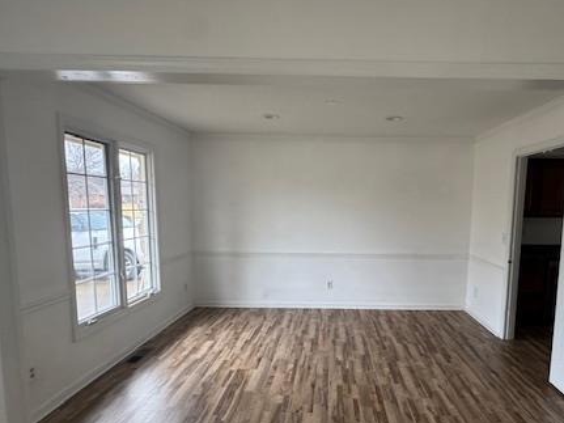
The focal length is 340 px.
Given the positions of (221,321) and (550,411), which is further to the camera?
(221,321)

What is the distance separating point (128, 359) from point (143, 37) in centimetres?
299

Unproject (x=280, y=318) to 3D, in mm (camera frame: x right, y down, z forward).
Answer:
(14, 1465, 4548)

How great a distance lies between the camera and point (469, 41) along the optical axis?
1.52 m

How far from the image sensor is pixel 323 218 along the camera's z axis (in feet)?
16.2

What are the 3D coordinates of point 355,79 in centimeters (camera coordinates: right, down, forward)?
(36, -61, 161)

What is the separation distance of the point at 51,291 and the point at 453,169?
15.3ft

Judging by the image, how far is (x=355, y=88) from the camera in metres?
1.73

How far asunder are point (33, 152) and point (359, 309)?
399cm

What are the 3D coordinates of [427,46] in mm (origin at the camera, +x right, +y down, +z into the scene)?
(674, -746, 1545)

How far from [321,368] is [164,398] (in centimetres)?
133

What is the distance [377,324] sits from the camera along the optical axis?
13.8 ft

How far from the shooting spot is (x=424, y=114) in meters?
3.49

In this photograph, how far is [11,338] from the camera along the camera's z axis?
1949 mm

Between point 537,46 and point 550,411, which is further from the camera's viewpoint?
point 550,411

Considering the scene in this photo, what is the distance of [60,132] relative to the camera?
9.61 ft

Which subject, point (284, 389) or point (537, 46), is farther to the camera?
point (284, 389)

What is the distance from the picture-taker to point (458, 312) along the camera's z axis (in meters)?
4.52

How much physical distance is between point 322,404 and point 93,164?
2.87 meters

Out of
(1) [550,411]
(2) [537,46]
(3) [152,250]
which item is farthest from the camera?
(3) [152,250]

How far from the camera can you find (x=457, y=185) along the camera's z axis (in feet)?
15.1

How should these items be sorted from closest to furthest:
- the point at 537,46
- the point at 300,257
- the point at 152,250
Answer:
the point at 537,46, the point at 152,250, the point at 300,257

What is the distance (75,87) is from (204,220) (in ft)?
7.97
